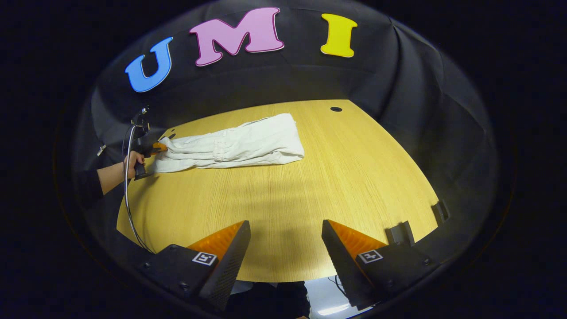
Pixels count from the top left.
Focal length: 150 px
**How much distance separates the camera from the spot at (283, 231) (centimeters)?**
Roughly 25.0 cm.

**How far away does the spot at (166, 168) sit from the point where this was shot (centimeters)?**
Roughly 40.4 cm.

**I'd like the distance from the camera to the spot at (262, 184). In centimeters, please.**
Roughly 33.3 cm.

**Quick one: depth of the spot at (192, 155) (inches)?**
Roughly 16.7 in.

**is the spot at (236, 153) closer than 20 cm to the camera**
No.

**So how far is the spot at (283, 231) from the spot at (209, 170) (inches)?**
Roughly 11.5 in.

